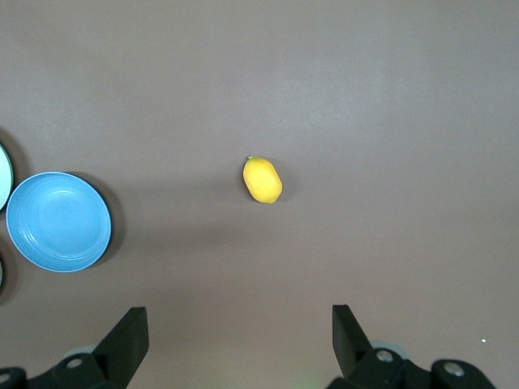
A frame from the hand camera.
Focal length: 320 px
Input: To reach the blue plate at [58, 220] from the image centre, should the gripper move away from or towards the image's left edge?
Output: towards
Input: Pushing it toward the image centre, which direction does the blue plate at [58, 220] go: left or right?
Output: right
